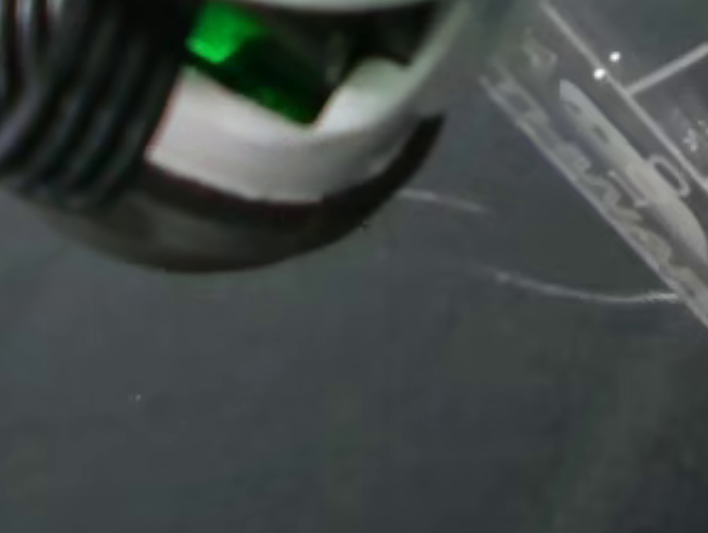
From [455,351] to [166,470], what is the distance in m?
0.07

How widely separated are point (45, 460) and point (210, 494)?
0.08 meters

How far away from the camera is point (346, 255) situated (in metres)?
0.31

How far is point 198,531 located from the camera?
267 mm

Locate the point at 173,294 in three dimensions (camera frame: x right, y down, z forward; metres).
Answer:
(-0.042, 0.007, 0.363)

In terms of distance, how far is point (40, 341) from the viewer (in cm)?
40.5

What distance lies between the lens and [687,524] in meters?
0.18

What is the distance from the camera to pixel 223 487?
10.77 inches

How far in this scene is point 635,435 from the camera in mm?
201

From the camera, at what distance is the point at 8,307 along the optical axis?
1.467ft

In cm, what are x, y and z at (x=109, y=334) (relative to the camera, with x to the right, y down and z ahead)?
(-5.8, 1.7, 37.4)

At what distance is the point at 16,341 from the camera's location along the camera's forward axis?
41.8cm

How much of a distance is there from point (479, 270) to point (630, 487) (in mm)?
81

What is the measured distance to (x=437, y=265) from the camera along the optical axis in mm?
281

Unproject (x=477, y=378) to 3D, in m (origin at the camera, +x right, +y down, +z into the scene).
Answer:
(0.020, 0.018, 0.241)
